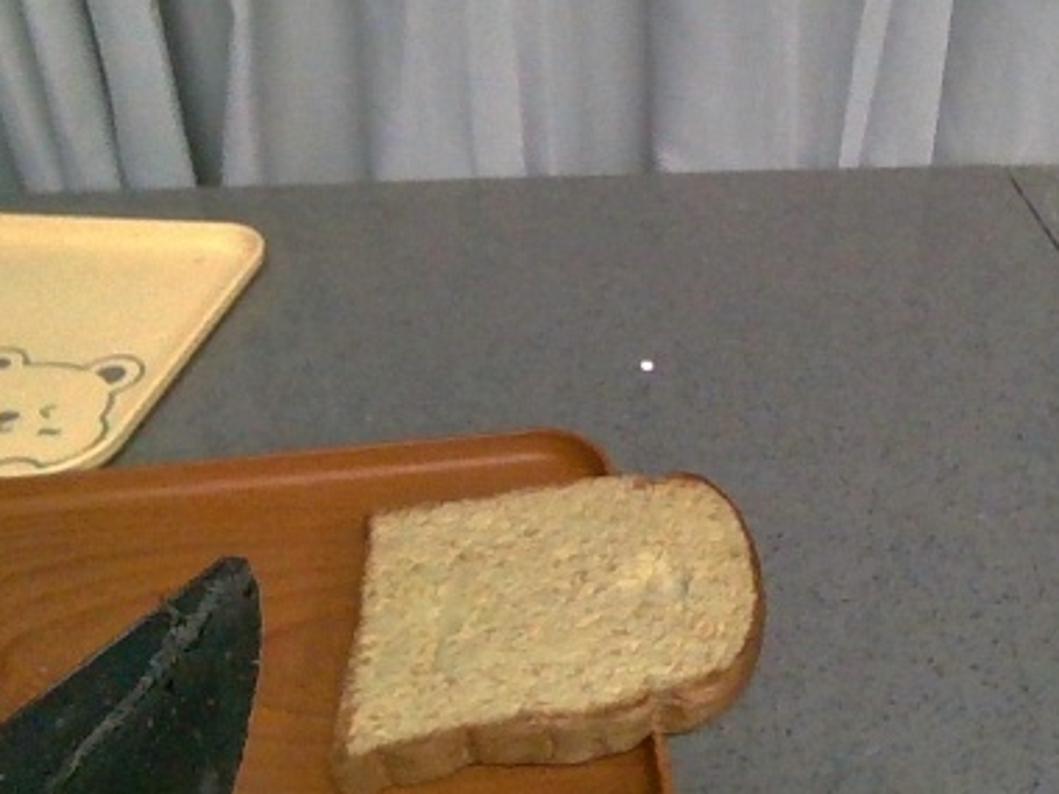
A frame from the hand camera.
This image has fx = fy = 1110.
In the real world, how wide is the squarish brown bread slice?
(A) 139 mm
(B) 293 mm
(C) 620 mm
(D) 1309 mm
A
